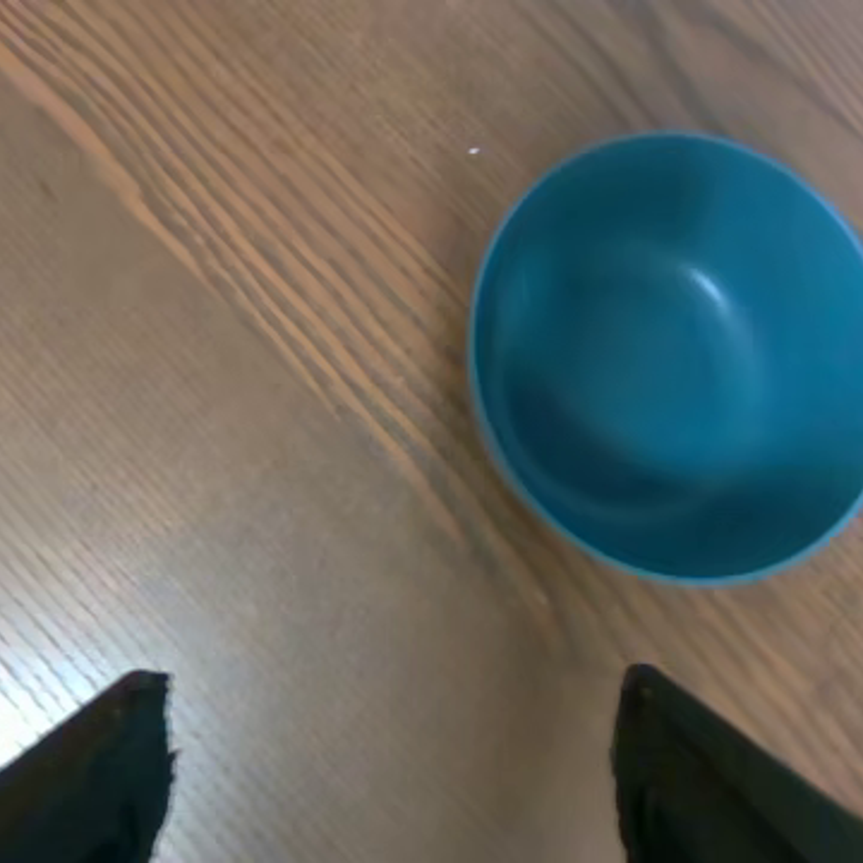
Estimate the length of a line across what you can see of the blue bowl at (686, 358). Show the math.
True size: about 17.0 cm
Edge pixels: (685, 135), (685, 583)
Apparent size = 583 - 135 = 448 px
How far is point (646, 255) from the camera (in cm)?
34.8
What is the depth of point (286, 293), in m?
0.33
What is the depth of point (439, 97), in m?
0.35
